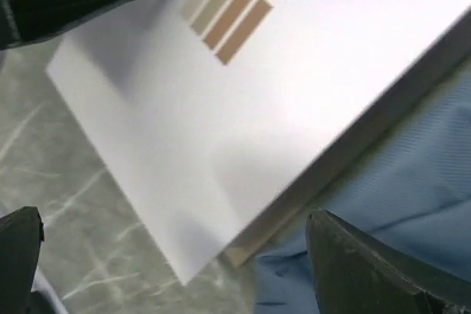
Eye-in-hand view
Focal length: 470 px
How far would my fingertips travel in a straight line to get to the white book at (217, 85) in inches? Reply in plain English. About 2.9 in straight-line.
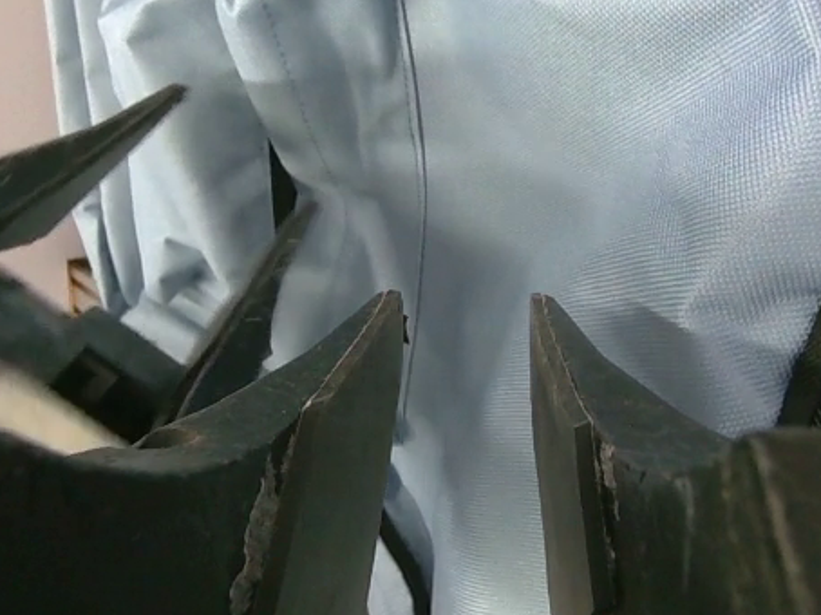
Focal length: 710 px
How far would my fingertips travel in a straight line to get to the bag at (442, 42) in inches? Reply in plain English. About 4.2 in straight-line.
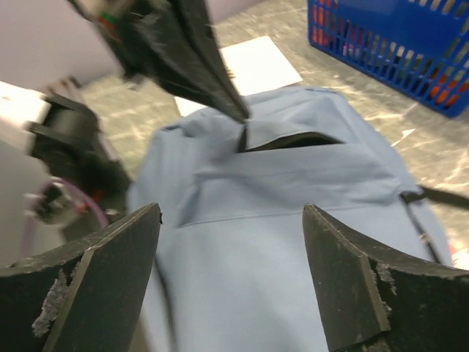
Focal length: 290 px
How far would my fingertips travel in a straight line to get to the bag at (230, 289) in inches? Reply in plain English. About 5.6 in straight-line.
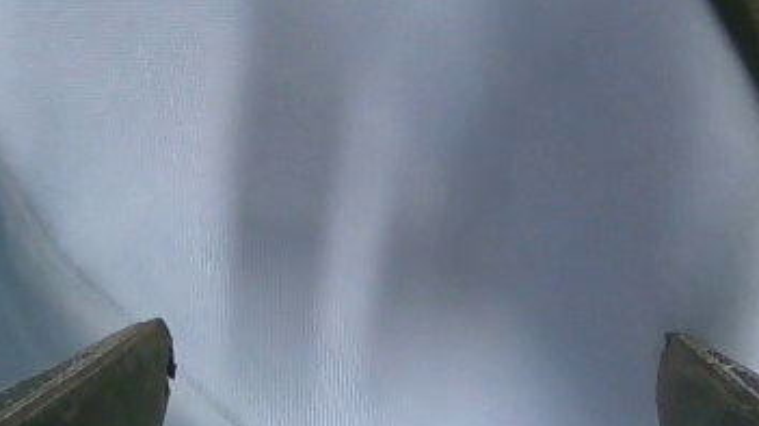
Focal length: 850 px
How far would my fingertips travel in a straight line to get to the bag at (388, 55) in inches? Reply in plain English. About 3.8 in straight-line.
